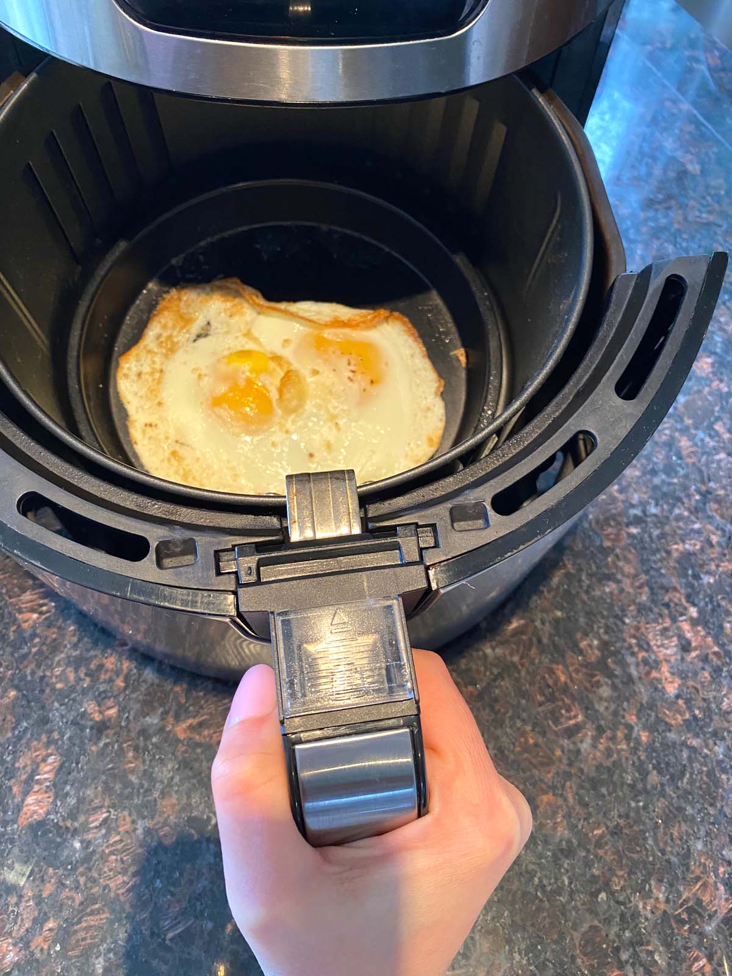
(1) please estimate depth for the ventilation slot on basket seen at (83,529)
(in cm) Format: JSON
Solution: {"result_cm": 31.7}
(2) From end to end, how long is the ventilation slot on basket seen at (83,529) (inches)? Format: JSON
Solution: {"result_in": 1.8}
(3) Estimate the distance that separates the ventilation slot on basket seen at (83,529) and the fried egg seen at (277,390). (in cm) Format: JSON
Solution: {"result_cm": 14.6}
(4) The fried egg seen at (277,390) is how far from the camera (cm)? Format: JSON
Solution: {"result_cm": 43.9}
